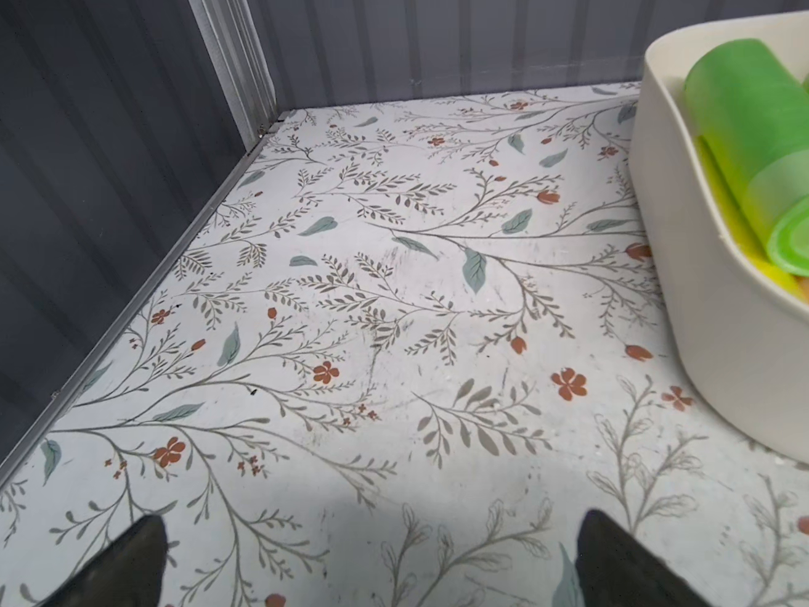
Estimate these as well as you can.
For the fingers to point straight at the green roll at (795,185), how much horizontal and vertical travel is needed?
Answer:
Needs 16.7 cm to the right and 5.2 cm up to point at the green roll at (795,185).
What advance is still needed to bring the fingertips level with the green roll at (795,185)?
Answer:
10.1 cm more.
